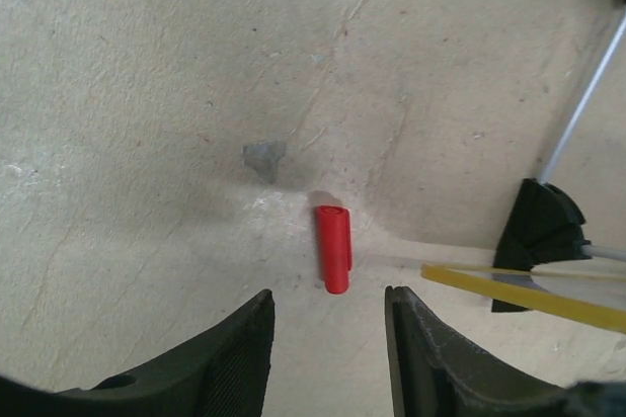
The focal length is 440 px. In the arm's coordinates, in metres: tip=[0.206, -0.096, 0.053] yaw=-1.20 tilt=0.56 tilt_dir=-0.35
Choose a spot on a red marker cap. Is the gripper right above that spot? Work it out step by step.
Red marker cap: pixel (333, 217)
Where the gripper would land: (300, 237)
Gap right in the picture ~ 0.012 m
Gap up in the picture ~ 0.011 m
Picture right, in the arm's axes = (cos(yaw), sin(yaw)) = (cos(-1.20), sin(-1.20)) = (0.362, -0.932)
Picture up, in the arm's axes = (-sin(yaw), cos(yaw)) = (0.932, 0.362)
Move = gap right * picture right + gap up * picture up = 0.012 * (0.362, -0.932) + 0.011 * (0.932, 0.362) = (0.015, -0.007) m
Goal = tip + move = (0.206, -0.096) + (0.015, -0.007) = (0.221, -0.103) m
Distance to move = sqrt(0.015**2 + (-0.007)**2) = 0.017 m
Lined up (within 0.02 m)? 0.017 < 0.02, so yes
